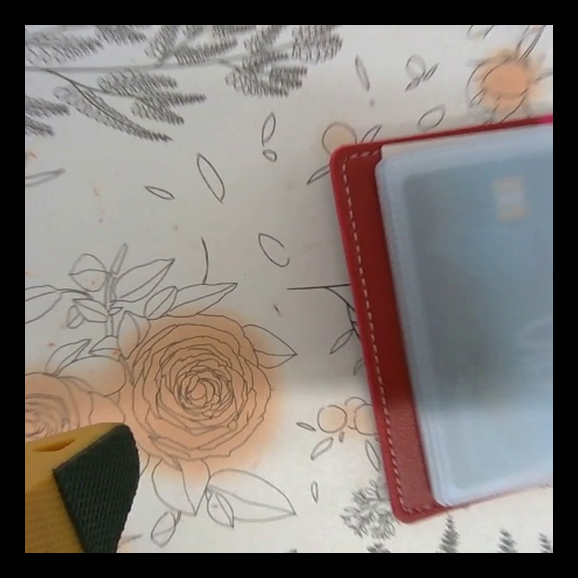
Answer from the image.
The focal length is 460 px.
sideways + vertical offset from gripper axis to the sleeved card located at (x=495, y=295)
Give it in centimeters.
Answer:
3.6 cm right, 1.4 cm up
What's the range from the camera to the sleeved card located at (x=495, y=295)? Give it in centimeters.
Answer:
about 12.1 cm
